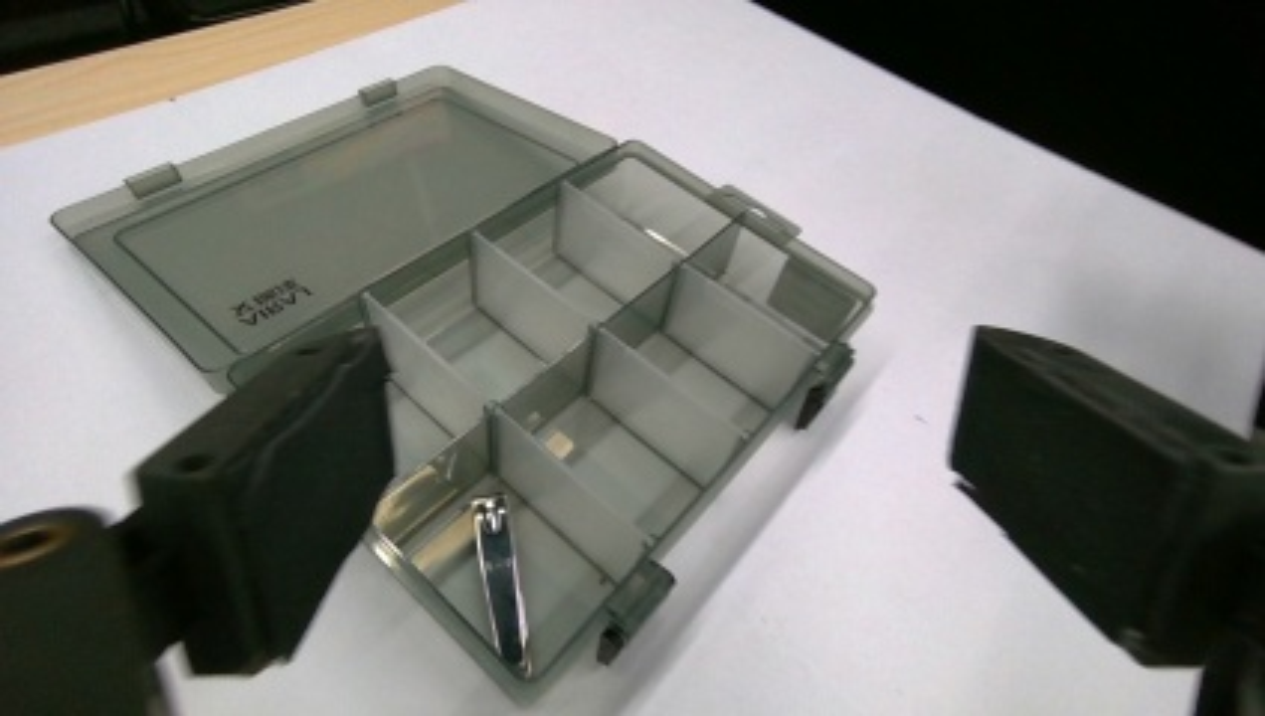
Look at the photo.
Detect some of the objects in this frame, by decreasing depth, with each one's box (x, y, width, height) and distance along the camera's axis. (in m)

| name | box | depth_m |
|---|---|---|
| gray plastic compartment box | [54, 69, 820, 632] | 0.232 |
| silver nail clipper | [471, 495, 60, 179] | 0.209 |

